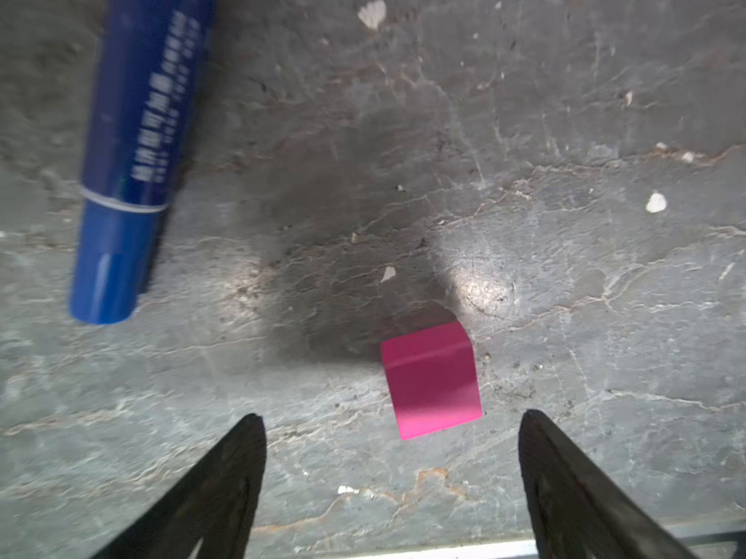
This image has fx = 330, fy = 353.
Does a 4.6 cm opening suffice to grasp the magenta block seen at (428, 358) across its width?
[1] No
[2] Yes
2
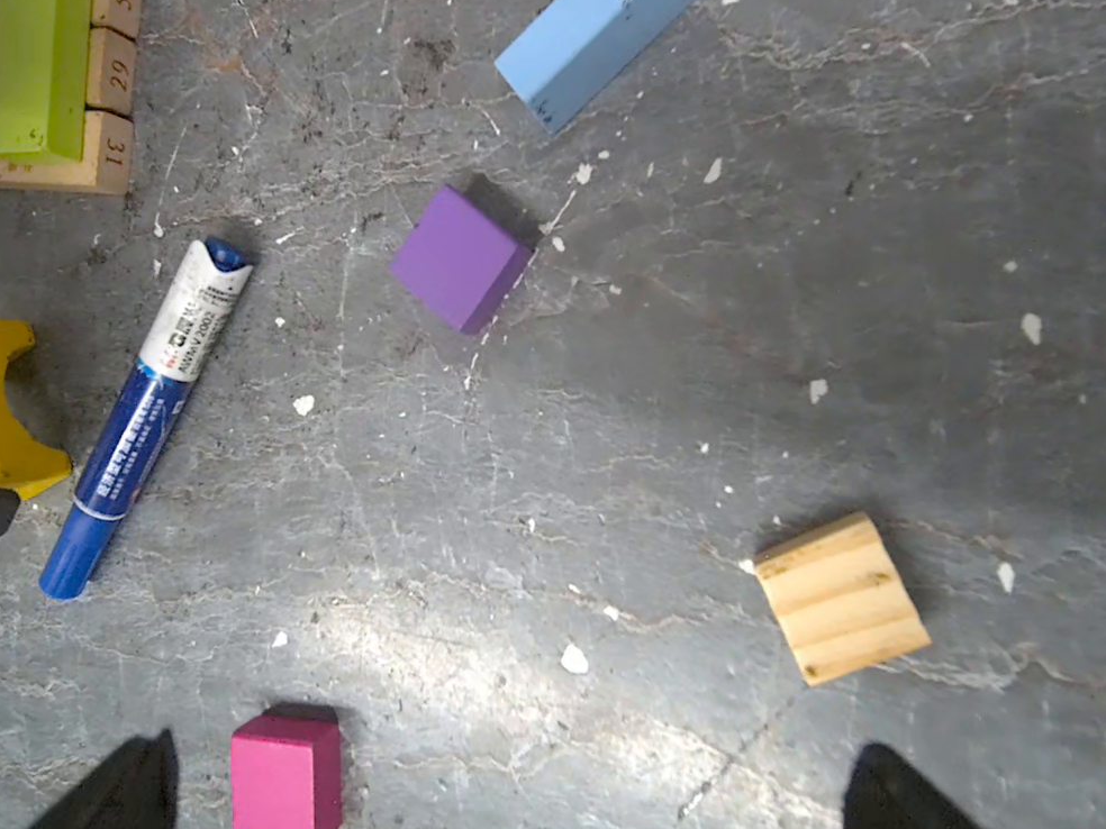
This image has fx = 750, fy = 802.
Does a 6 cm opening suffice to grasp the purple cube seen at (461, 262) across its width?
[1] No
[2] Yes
2
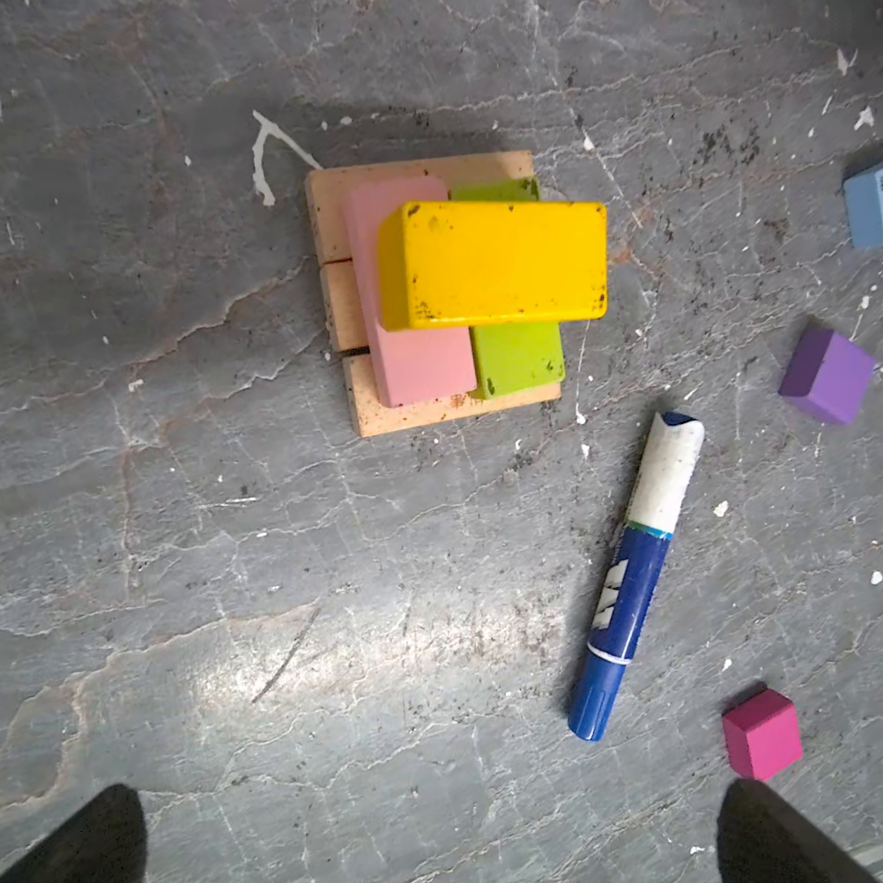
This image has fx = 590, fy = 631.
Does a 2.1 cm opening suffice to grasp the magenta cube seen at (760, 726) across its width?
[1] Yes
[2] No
2
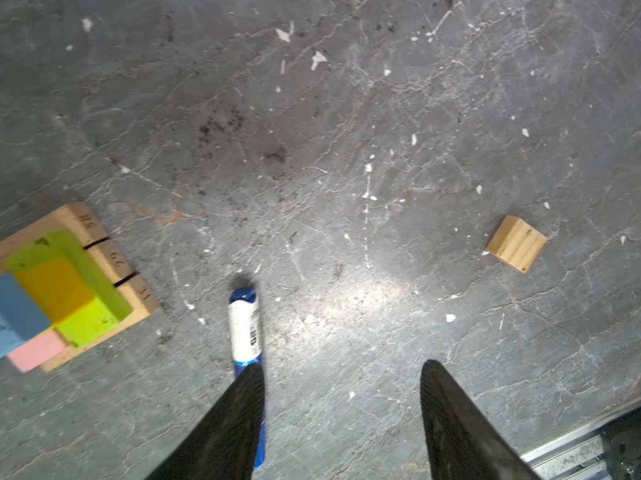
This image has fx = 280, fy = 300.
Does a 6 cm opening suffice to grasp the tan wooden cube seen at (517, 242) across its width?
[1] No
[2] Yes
2
